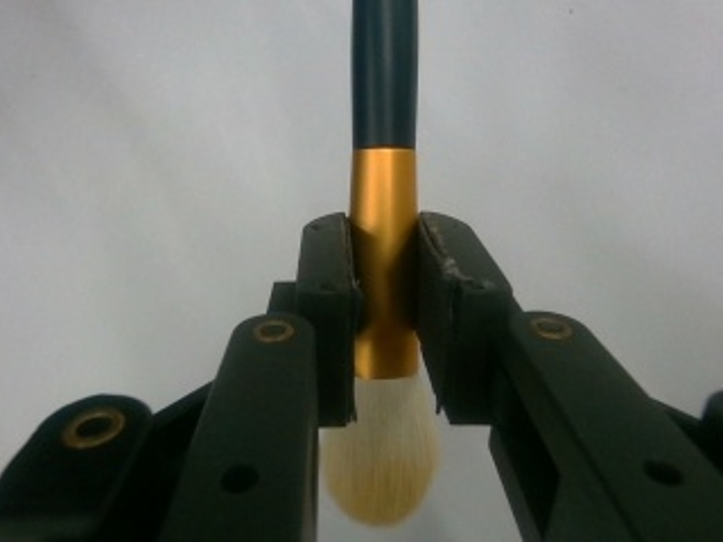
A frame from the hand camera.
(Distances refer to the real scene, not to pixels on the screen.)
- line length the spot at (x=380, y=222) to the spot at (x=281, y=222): 10.7 cm.
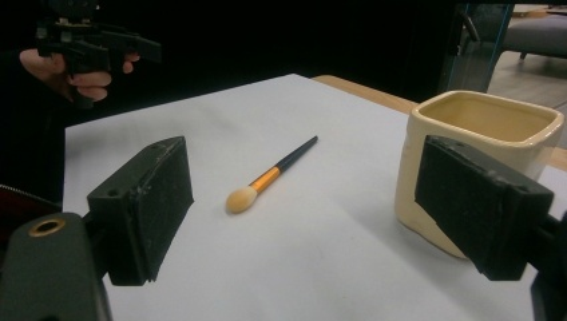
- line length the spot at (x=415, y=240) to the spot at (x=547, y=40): 322.6 cm.
